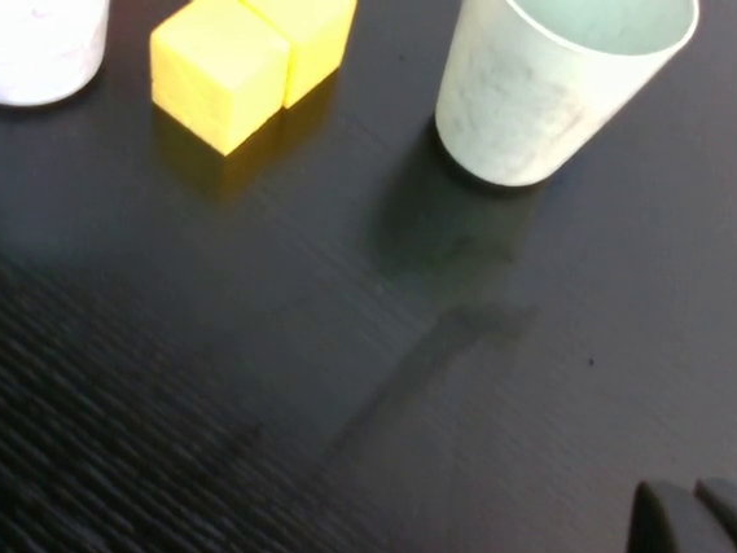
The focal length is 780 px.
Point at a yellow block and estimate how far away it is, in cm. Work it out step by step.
Location: (219, 61)
Endpoints: (163, 23), (273, 114)
Size in pixels = √((273 − 163)² + (114 − 23)²) = 143 px
True size ≈ 5.6 cm
Distance from the camera = focal length × true size ÷ size in pixels = 780 × 5.6 ÷ 143 = 30.5 cm
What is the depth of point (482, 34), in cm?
27.9
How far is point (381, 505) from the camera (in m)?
0.270
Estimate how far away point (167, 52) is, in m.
0.285
